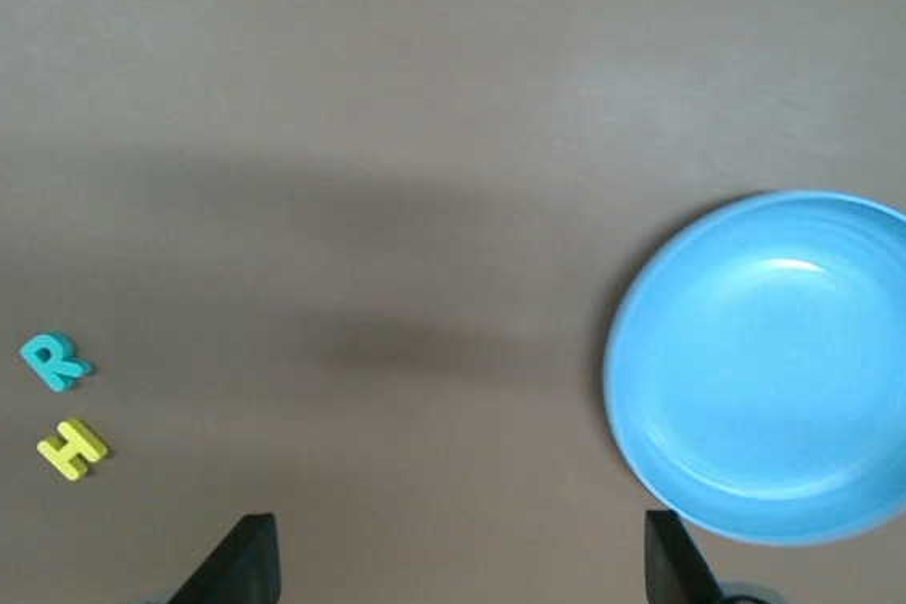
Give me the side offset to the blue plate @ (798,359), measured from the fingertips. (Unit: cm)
17.7 centimeters right
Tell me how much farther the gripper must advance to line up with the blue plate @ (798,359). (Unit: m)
0.182 meters
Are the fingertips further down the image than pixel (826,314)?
yes
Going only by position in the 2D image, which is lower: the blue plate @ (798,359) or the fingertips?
the fingertips
